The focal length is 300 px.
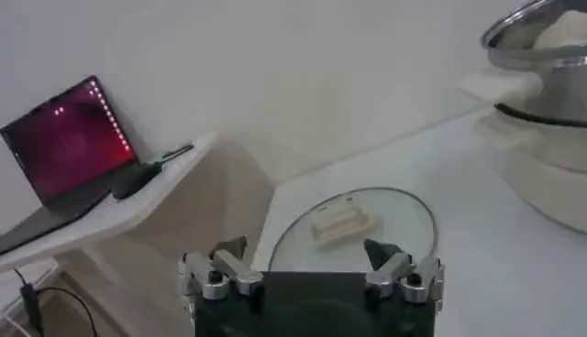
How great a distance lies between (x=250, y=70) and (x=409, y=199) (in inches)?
18.28

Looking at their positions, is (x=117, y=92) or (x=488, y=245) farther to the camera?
(x=117, y=92)

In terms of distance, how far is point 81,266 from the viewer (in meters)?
0.898

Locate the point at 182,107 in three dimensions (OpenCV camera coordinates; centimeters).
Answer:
(-28.6, -16.2, 79.8)

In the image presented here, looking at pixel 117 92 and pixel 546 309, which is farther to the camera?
pixel 117 92

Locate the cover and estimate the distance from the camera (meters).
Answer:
[348,229], 0.482 meters

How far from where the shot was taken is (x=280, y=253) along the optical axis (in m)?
0.568

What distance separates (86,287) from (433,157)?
1.039 m

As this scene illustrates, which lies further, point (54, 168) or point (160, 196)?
point (54, 168)

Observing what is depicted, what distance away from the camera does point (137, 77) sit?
2.561 feet

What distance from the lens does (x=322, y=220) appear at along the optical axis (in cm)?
49.5

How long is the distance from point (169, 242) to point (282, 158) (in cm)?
52.8

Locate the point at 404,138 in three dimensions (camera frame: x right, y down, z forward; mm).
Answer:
(269, -72, 721)

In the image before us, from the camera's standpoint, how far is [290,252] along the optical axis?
21.90 inches

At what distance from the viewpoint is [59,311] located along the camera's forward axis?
3.631 ft

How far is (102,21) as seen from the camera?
2.404 feet

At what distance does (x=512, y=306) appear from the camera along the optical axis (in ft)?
1.021

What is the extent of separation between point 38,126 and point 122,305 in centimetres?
60.5
